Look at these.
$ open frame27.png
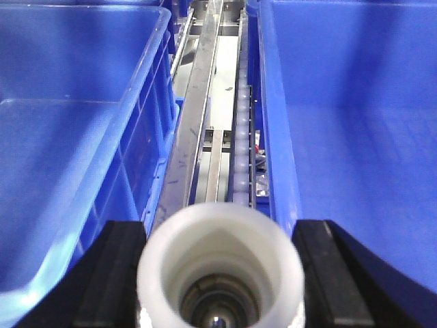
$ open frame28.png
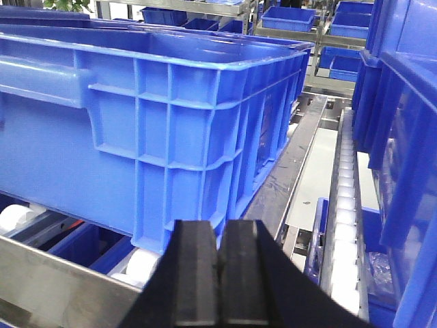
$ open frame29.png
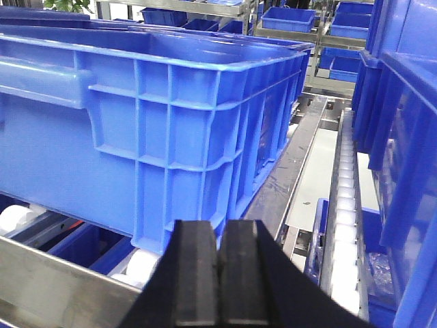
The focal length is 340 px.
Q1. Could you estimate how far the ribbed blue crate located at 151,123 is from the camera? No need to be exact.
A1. approximately 25 cm

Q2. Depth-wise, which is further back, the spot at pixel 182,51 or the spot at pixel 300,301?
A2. the spot at pixel 182,51

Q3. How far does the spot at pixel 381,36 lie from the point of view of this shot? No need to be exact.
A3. approximately 59 cm

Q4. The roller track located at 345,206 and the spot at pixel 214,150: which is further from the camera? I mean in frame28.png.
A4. the roller track located at 345,206

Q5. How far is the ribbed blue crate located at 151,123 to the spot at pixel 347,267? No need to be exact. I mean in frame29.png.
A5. approximately 23 cm

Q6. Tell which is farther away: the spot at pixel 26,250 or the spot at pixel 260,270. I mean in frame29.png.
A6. the spot at pixel 26,250

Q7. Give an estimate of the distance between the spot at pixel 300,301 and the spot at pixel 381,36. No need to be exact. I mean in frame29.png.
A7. approximately 63 cm

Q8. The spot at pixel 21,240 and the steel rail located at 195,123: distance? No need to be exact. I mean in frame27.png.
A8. approximately 26 cm

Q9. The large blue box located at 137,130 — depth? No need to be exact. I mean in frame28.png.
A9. approximately 25 cm

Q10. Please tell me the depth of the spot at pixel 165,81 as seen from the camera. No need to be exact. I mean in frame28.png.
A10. approximately 23 cm

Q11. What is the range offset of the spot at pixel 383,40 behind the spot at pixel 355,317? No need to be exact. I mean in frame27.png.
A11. approximately 39 cm

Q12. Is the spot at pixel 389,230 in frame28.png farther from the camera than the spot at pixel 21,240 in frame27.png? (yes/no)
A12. no

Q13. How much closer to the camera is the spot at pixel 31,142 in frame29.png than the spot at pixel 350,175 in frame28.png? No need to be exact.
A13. 21 cm

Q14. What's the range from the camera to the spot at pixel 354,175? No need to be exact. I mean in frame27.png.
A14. approximately 45 cm

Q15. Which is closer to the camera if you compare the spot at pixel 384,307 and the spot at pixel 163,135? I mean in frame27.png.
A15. the spot at pixel 384,307

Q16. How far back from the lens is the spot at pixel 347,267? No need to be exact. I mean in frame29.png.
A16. approximately 32 cm

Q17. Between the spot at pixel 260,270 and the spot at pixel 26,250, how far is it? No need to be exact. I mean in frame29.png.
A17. approximately 24 cm

